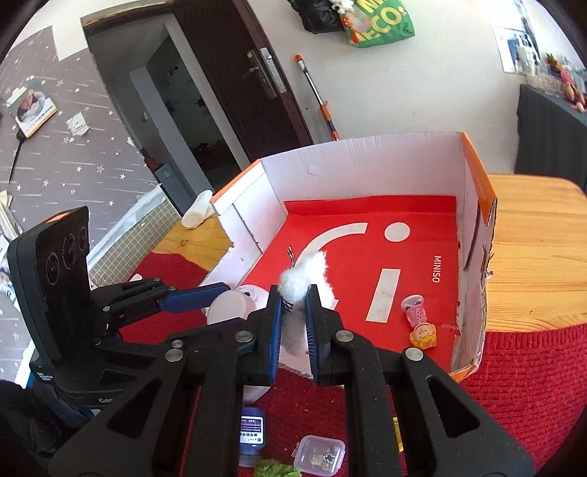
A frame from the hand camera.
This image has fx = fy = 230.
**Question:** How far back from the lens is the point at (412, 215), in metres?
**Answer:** About 0.255m from the camera.

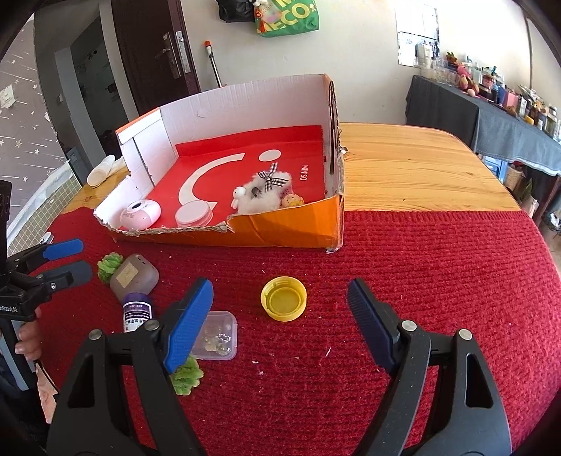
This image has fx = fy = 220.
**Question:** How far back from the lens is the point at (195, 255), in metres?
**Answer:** About 0.188m from the camera.

